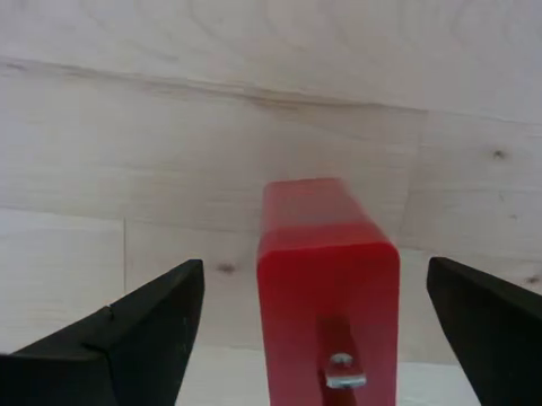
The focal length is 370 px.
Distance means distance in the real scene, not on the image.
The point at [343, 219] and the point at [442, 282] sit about 3.9 centimeters from each other.
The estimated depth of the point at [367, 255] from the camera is 6.5 centimeters.
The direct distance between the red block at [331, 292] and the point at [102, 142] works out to 9.2 centimeters.
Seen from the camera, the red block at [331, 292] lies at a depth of 6.7 centimeters.
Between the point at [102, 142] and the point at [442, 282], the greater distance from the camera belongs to the point at [102, 142].
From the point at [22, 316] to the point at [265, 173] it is 10.9 centimeters.
